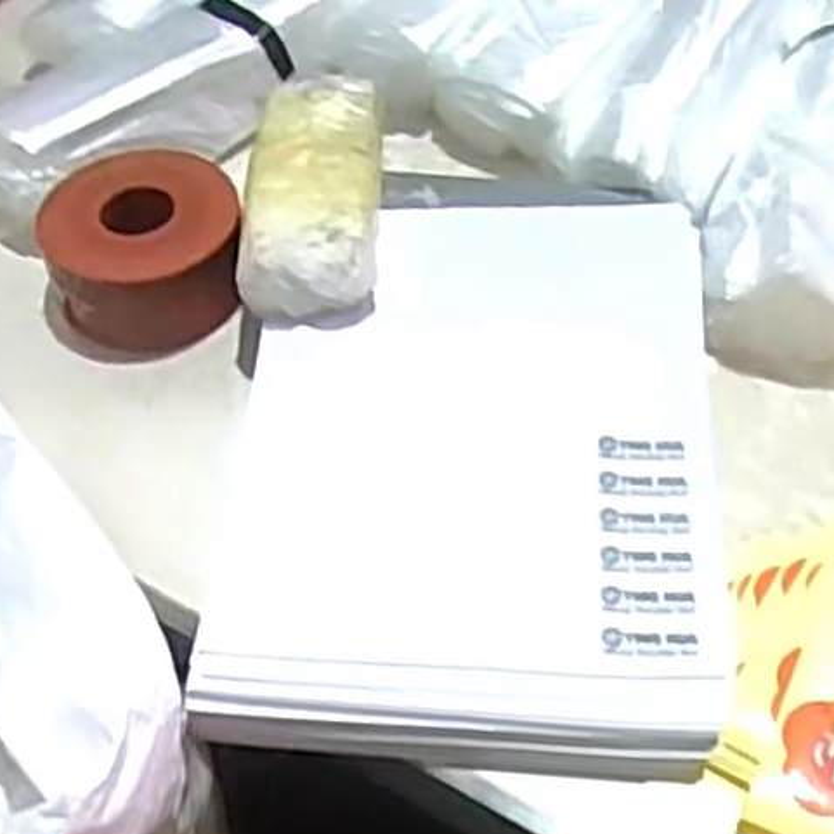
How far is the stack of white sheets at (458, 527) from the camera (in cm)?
54.9
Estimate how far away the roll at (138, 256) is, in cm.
61.4
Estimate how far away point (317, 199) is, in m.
0.59
